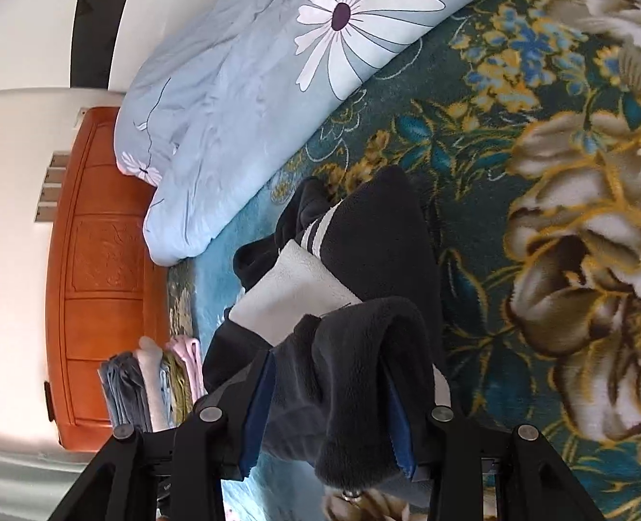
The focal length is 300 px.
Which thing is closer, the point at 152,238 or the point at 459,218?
the point at 459,218

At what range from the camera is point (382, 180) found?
0.642 feet

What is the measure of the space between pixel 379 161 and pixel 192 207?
50.3cm

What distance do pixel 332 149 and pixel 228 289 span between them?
0.35m

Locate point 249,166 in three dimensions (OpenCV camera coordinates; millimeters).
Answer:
(-105, -140, 420)

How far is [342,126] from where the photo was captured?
29.2cm

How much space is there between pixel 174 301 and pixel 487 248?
1098 mm

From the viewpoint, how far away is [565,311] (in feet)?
0.39

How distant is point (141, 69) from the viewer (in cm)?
74.3

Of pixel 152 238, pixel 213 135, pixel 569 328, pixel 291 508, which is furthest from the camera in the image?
pixel 152 238

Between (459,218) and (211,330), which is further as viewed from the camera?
(211,330)

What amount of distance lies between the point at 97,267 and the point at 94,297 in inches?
5.09

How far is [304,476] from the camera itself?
30.4 centimetres

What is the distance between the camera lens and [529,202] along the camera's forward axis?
141 mm

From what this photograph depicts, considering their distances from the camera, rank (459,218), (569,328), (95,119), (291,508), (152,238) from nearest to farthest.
(569,328)
(459,218)
(291,508)
(152,238)
(95,119)

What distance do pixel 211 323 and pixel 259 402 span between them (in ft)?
1.96

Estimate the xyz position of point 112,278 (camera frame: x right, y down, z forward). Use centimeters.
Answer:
(-88.4, 6.3, 104.5)

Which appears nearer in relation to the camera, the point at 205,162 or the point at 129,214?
the point at 205,162

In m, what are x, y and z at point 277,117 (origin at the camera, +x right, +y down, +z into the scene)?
(-0.054, -0.180, 0.342)

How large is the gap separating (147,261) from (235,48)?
0.99 m

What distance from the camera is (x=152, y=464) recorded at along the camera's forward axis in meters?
0.06

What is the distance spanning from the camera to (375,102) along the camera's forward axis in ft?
0.83

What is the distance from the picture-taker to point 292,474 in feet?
1.08
